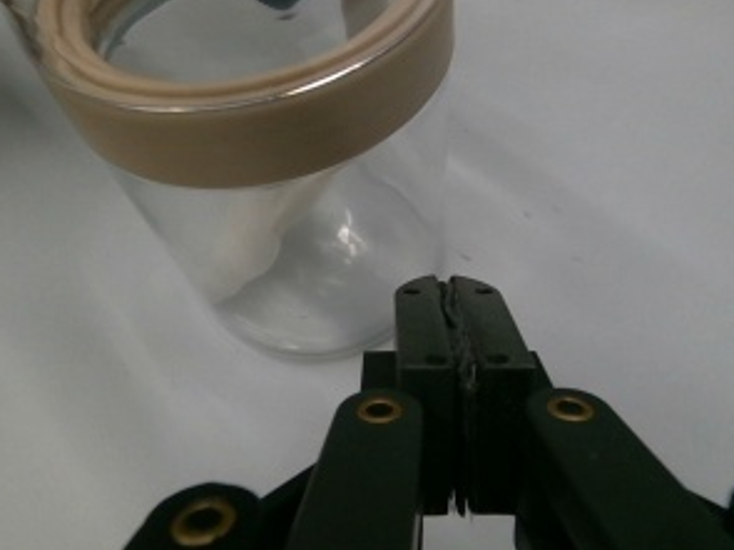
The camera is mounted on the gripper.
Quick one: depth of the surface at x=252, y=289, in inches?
6.9
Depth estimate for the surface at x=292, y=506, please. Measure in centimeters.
6.4
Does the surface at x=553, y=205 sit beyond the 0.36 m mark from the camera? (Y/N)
N
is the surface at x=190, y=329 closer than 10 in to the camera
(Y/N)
Y
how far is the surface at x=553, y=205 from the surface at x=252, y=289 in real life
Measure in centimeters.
10.4
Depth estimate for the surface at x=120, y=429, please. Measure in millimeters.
155
